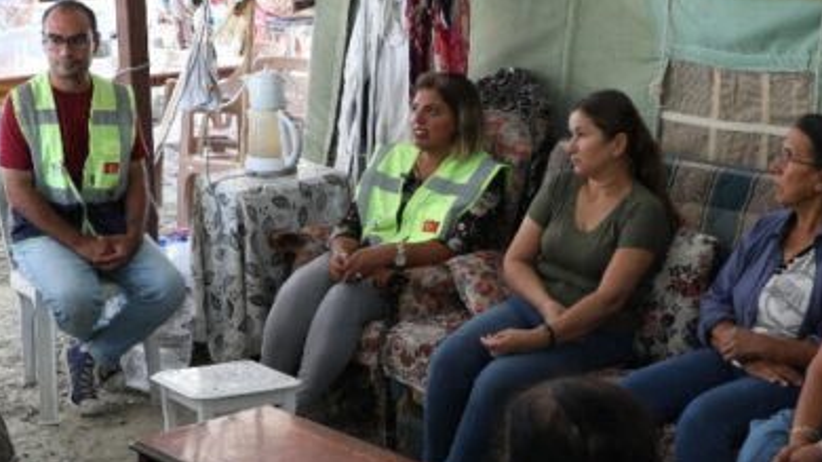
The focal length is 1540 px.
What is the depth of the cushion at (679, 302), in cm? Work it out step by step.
Opposite edges: (694, 227), (648, 362)
Real size ≈ 37.2 cm
Apparent size = √((694 - 648)² + (362 - 227)²) = 143 px
Depth = focal length · real size / apparent size = 1540 · 37.2 / 143 = 400.6 cm
